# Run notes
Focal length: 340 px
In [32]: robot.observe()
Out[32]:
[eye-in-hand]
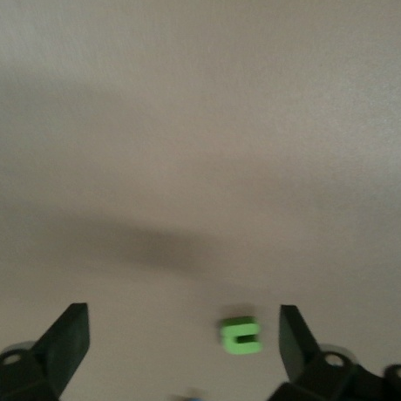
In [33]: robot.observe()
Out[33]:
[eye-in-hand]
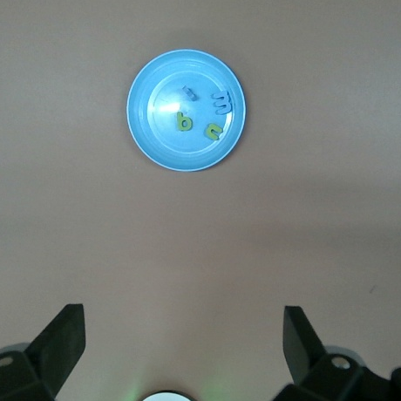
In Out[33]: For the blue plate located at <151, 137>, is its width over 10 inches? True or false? false
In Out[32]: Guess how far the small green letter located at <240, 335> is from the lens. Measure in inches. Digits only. 8.8
